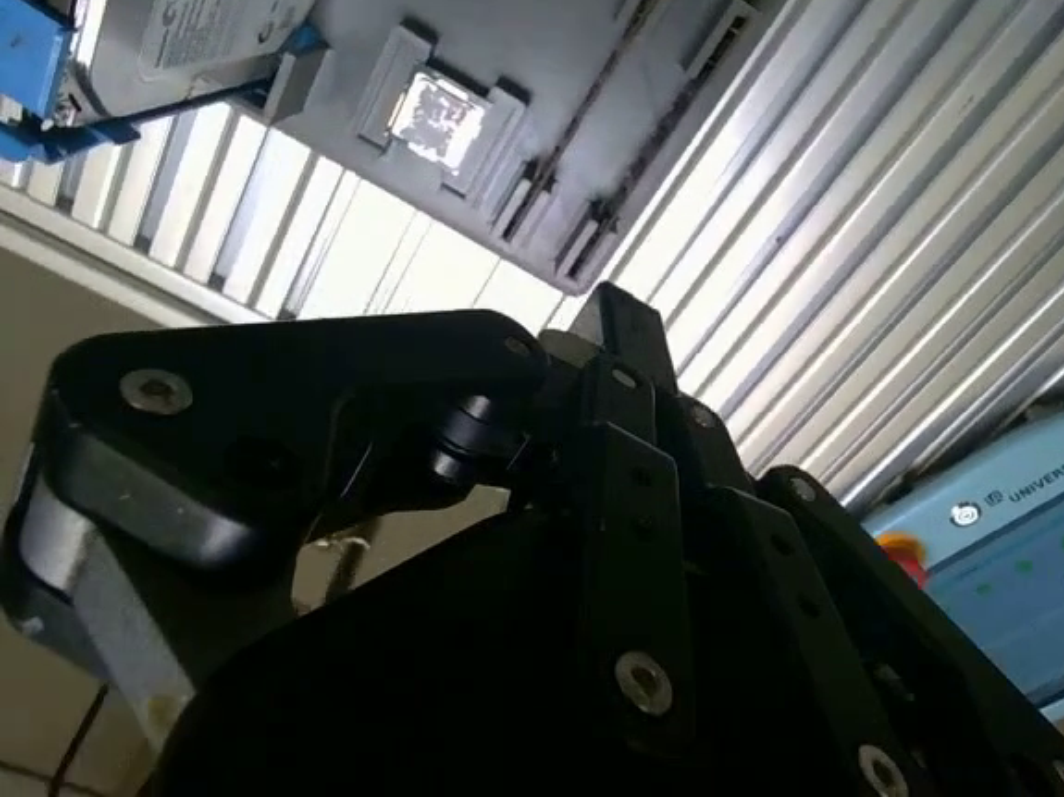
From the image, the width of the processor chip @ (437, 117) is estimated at 1.4 inches.
